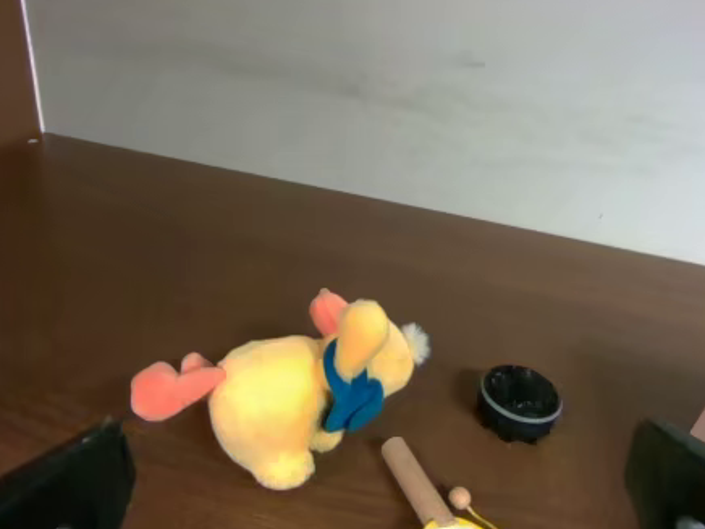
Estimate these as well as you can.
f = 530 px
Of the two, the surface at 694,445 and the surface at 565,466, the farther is the surface at 565,466.
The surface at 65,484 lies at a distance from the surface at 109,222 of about 47.7cm.
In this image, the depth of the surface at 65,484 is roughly 7.9cm.
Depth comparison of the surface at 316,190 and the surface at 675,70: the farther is the surface at 316,190.
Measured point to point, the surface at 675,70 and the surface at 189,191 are 52.1cm apart.
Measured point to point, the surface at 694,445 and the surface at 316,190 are 58.2cm apart.
